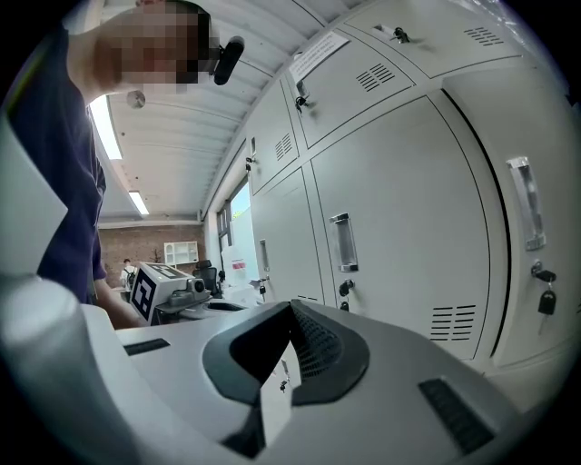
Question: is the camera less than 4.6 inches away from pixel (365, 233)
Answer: nope

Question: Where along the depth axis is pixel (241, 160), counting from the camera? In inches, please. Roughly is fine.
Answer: 70 inches

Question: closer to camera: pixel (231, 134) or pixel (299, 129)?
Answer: pixel (299, 129)

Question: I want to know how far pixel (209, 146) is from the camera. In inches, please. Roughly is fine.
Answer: 66 inches

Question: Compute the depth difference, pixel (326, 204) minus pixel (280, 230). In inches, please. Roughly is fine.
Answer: -4 inches

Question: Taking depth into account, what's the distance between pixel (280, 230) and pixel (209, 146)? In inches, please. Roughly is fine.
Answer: 87 inches

